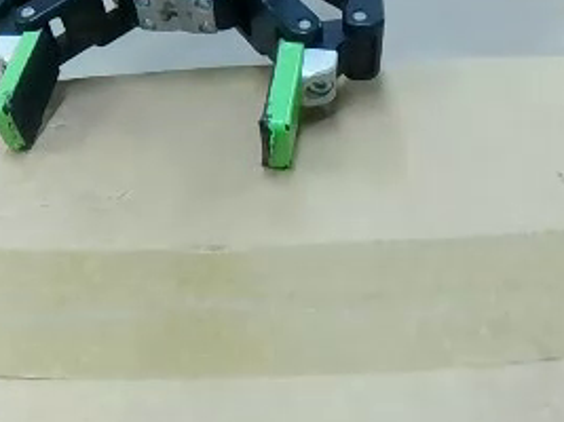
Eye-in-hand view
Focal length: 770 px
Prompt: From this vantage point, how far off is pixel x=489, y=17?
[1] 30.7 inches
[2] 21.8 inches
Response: 2

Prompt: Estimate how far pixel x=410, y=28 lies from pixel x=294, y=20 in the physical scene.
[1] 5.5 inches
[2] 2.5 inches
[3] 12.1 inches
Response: 3

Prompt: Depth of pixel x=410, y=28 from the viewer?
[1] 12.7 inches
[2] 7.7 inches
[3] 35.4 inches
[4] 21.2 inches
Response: 4

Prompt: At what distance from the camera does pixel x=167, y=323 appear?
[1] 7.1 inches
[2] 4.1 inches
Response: 1

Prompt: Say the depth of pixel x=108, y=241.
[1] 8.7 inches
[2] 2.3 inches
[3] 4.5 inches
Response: 1

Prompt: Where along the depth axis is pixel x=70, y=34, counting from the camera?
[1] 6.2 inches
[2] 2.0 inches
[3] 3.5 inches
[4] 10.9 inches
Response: 4

